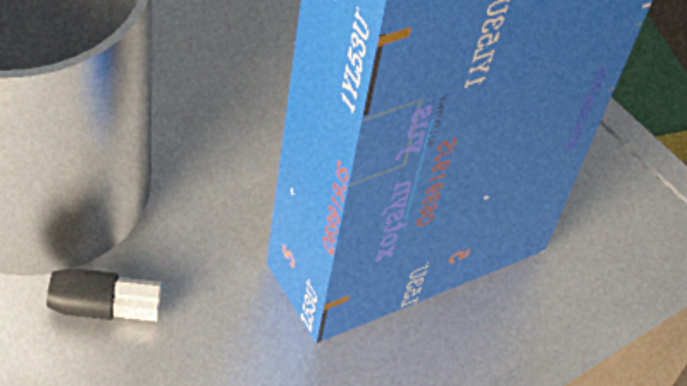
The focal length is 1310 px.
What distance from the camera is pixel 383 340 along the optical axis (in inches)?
17.71

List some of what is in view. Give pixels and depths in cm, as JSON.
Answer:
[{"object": "mug", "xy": [21, 133], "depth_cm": 39.1}, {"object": "box", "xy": [458, 56], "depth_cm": 35.7}]

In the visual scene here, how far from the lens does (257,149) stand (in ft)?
1.629

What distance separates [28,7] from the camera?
1.523 ft

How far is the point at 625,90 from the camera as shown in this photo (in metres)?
0.829
